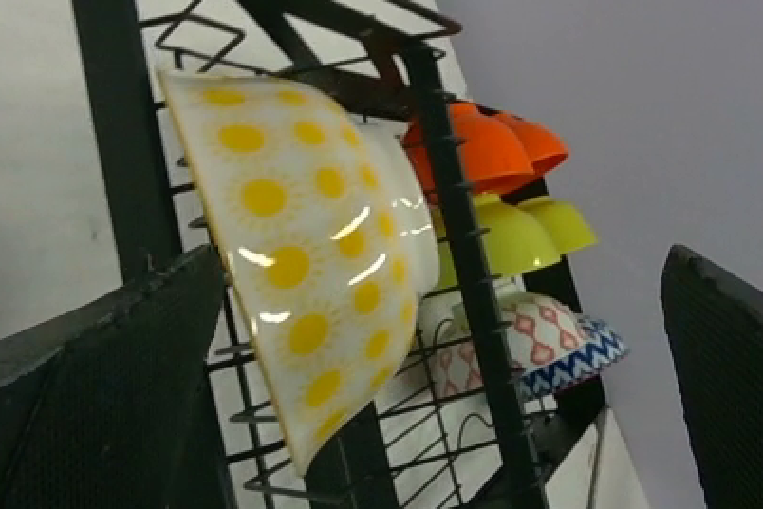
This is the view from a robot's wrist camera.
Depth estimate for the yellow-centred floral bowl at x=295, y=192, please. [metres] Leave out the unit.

0.169

